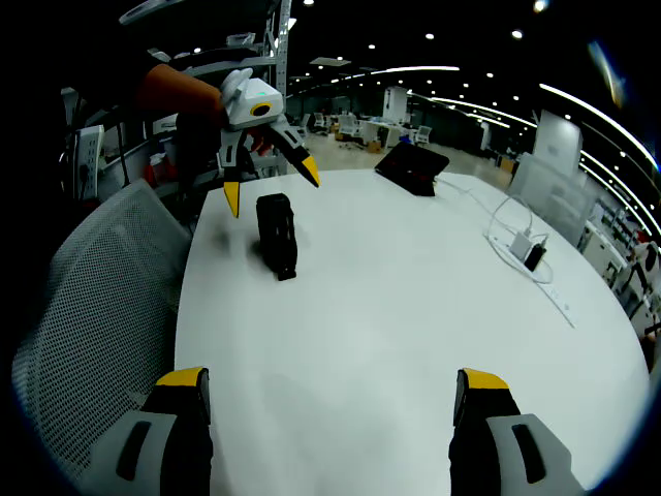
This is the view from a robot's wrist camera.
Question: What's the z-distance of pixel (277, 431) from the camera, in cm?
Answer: 13.2

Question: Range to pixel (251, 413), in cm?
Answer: 14.0

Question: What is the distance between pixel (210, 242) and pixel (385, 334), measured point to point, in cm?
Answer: 29.8

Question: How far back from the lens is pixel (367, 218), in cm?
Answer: 37.8

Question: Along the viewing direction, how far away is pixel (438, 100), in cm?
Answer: 393.9

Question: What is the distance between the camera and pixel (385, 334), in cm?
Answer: 20.9

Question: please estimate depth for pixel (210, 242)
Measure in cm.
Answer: 32.0

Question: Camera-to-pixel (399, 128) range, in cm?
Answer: 328.8

